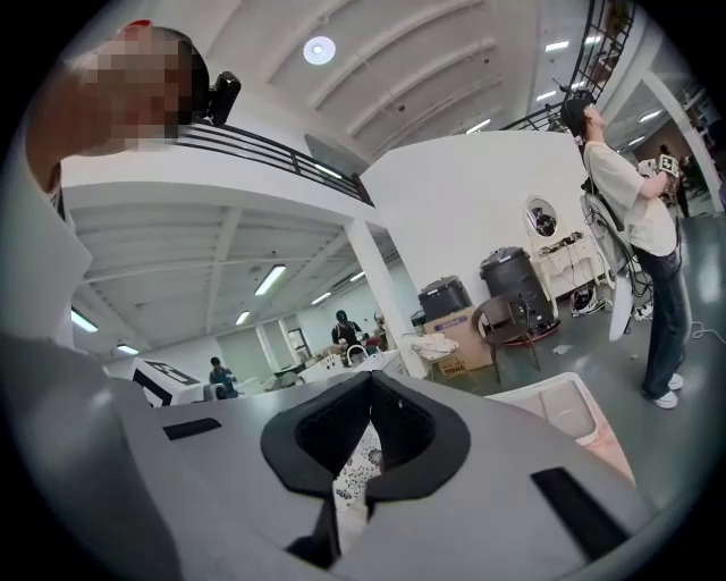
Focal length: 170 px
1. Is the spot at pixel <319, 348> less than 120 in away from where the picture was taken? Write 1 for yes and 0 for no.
0
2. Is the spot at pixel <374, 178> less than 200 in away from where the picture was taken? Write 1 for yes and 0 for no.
1
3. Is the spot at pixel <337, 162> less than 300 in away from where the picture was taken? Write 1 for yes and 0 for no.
1
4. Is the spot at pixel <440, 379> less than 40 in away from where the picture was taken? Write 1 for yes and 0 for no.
0
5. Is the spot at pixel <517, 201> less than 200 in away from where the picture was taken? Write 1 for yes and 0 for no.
1
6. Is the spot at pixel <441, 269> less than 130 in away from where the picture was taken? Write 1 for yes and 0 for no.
1
